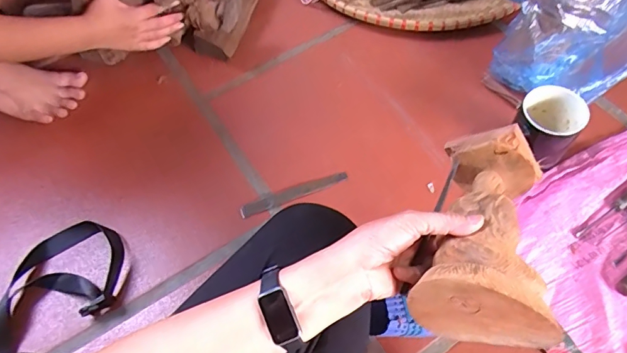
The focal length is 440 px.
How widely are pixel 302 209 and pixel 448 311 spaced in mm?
173

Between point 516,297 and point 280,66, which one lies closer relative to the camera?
point 516,297

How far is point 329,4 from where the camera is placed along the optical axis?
0.806 m

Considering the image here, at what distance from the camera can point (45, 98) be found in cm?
69.2

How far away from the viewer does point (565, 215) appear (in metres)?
0.579

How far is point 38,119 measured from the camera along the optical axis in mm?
697

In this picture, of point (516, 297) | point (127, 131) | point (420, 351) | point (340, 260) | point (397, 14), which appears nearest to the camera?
point (516, 297)

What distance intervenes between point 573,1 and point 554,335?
0.438m

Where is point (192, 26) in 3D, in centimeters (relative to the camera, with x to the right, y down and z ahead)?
(-19.4, -24.2, 72.9)

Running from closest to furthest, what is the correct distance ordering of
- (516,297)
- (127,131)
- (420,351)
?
(516,297)
(420,351)
(127,131)

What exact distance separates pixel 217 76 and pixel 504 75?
0.461 m

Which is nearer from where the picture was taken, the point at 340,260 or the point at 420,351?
the point at 340,260

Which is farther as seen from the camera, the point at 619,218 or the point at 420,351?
the point at 619,218

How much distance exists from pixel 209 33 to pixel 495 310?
0.593m

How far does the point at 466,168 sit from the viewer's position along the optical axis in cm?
43.5

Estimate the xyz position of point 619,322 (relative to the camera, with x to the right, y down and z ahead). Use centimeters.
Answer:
(36.3, 17.3, 50.9)

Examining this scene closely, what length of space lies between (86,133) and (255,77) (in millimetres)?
283

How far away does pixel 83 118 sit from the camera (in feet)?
2.371

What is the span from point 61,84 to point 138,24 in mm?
161

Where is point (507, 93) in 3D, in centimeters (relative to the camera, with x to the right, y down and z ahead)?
(30.5, -13.0, 69.4)

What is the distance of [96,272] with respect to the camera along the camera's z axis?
58.5 centimetres

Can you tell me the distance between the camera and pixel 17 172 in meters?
0.688

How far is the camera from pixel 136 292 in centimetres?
57.3
